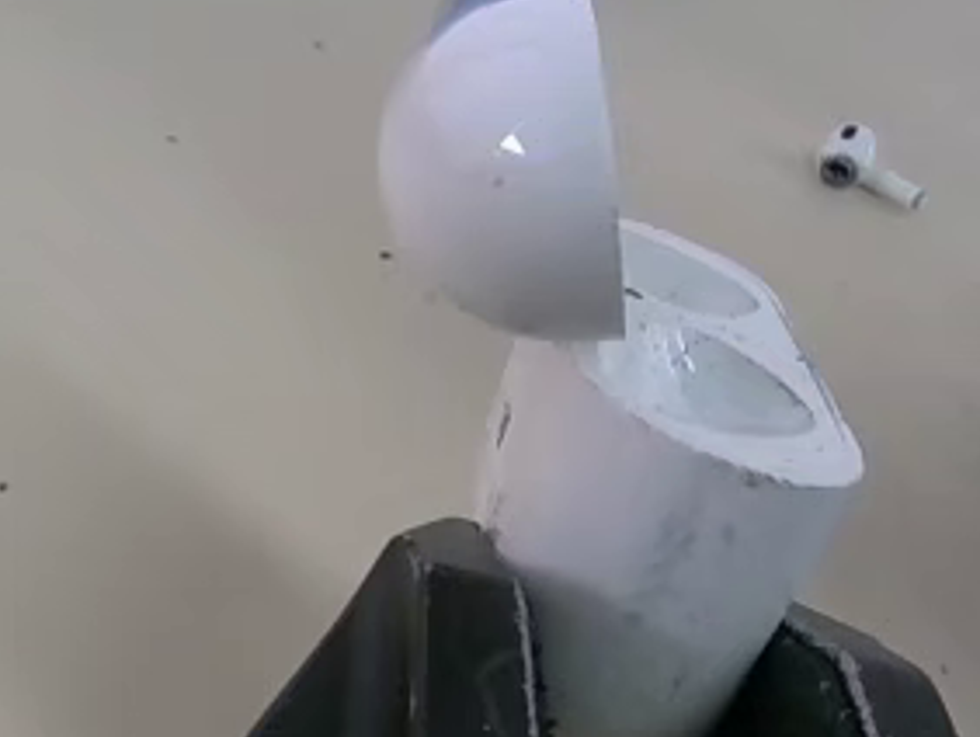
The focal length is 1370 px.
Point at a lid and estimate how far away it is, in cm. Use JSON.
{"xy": [498, 161], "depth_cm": 7.0}
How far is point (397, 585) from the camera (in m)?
0.08
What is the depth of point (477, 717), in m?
0.07
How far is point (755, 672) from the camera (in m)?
0.08
